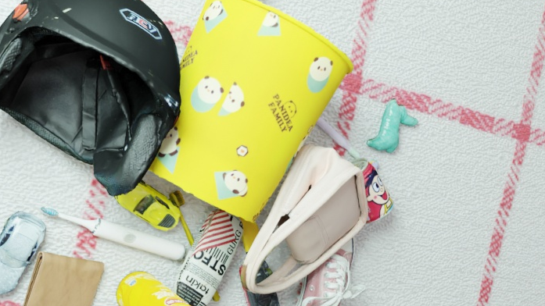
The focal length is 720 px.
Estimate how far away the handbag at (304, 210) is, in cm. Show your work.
Edge pixels: (333, 149), (258, 294)
Real span ≈ 24.5 cm
Span in the image = √((333 - 258)² + (294 - 149)²) = 163 px
Distance from the camera = focal length · real span / span in the image = 720 · 24.5 / 163 = 108.2 cm
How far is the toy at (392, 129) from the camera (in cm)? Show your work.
Edge pixels: (403, 106), (369, 146)
Real span ≈ 9.1 cm
Span in the image = √((403 - 369)² + (146 - 106)²) = 52 px
Distance from the camera = focal length · real span / span in the image = 720 · 9.1 / 52 = 126.0 cm
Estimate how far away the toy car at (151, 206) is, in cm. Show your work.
Edge pixels: (124, 193), (175, 226)
Real span ≈ 8.9 cm
Span in the image = √((175 - 124)² + (226 - 193)²) = 61 px
Distance from the camera = focal length · real span / span in the image = 720 · 8.9 / 61 = 105.0 cm
